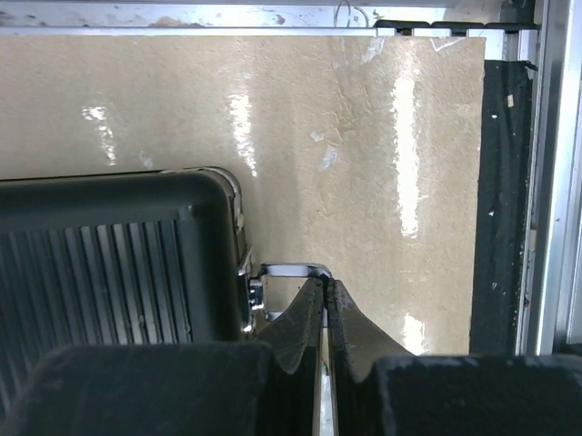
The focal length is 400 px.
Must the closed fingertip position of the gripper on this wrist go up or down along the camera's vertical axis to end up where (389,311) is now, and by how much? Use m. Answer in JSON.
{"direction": "down", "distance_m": 0.023}

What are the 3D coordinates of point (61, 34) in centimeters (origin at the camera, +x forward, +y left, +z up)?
(18.3, 10.0, 8.0)

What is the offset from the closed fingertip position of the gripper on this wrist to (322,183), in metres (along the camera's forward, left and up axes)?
(0.049, -0.003, 0.046)

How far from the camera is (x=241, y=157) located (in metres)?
0.19

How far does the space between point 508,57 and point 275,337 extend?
0.20 metres

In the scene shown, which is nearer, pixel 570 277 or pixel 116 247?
pixel 116 247

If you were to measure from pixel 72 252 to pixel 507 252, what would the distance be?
213 mm

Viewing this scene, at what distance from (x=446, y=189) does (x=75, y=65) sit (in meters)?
0.18

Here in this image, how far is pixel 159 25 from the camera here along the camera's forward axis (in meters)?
0.20

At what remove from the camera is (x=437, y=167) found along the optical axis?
0.645ft

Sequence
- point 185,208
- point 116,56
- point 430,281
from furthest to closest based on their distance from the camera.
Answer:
point 430,281
point 116,56
point 185,208

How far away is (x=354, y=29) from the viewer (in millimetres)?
198

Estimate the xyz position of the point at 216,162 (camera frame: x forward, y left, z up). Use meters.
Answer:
(0.193, 0.035, 0.027)

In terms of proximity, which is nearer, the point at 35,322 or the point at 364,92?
the point at 35,322

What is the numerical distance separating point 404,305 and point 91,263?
0.494 feet

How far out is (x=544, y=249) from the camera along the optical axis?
0.20m

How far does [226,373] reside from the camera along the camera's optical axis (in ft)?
0.11

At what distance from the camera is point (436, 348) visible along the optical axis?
0.706 ft

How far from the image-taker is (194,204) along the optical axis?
5.32 inches

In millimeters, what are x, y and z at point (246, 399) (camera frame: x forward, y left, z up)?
(31, 3, -14)

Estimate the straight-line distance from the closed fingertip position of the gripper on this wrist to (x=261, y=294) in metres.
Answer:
0.03

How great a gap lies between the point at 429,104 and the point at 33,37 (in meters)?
0.18

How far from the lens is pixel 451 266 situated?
20.7 centimetres

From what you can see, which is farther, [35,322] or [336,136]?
[336,136]

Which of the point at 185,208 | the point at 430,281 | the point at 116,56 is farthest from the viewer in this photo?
the point at 430,281

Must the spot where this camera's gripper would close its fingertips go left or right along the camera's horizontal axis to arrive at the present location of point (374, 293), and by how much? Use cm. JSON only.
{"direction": "right", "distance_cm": 3.1}

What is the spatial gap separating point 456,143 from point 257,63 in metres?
0.10
